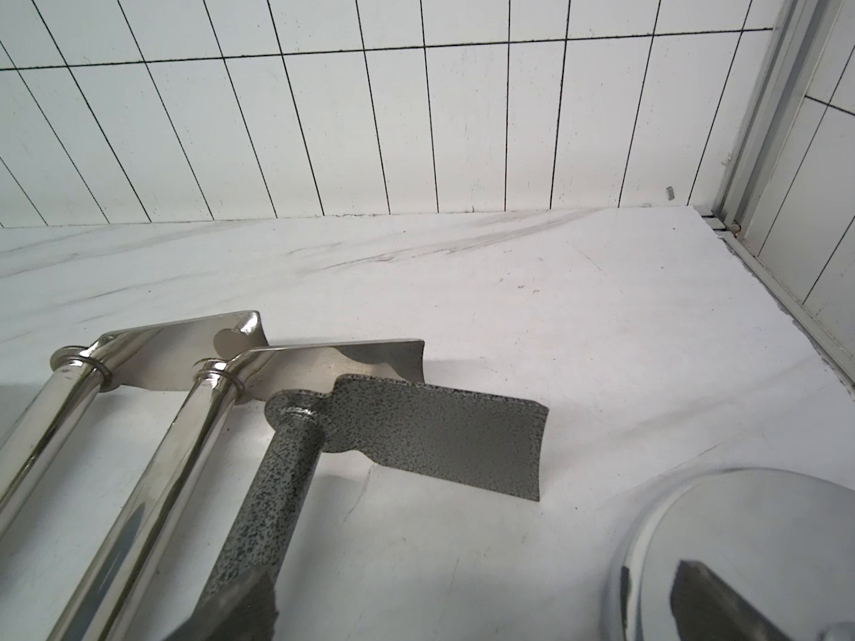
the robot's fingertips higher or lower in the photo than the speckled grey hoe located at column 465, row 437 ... lower
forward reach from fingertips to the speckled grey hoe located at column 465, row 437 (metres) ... 0.079
